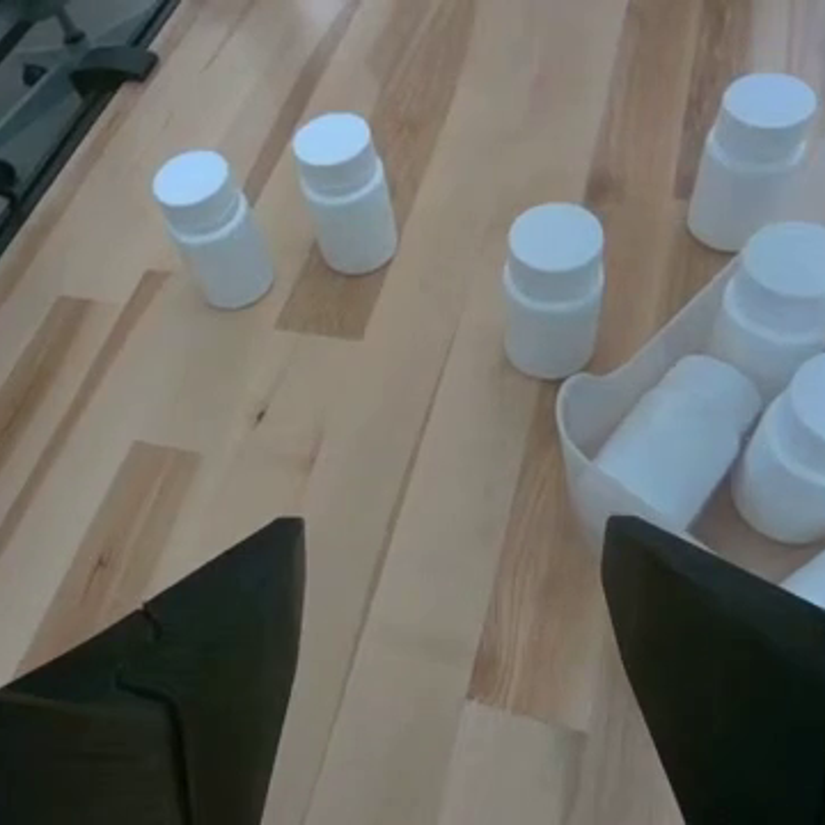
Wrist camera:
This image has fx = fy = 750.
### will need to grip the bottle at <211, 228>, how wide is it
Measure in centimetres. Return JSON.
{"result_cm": 3.5}

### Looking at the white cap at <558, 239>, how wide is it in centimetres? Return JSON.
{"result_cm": 3.4}

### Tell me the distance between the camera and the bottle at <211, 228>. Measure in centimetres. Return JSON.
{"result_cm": 33.7}

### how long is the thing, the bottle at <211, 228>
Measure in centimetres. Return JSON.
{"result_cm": 7.7}

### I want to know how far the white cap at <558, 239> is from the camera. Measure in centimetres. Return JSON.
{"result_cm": 28.1}

